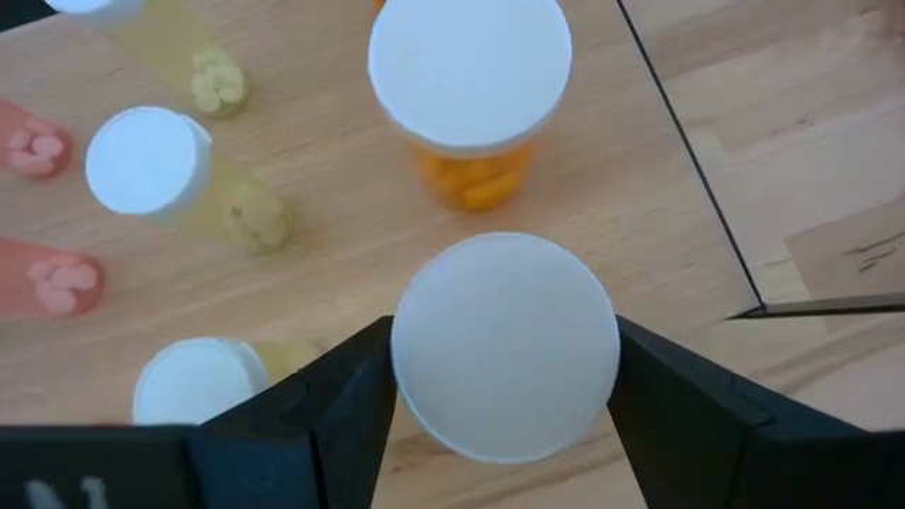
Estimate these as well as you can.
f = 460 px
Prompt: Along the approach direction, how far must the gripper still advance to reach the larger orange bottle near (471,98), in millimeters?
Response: 18 millimeters along the approach axis.

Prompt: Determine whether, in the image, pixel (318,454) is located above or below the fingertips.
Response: Pixel (318,454) appears below the fingertips in the image.

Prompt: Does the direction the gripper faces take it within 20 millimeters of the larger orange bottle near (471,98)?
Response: No.

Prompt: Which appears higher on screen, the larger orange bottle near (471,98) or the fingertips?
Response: In the picture, the larger orange bottle near (471,98) appears higher than the fingertips.

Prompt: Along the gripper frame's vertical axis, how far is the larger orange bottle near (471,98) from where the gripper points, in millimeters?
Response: It's 53 millimeters up.

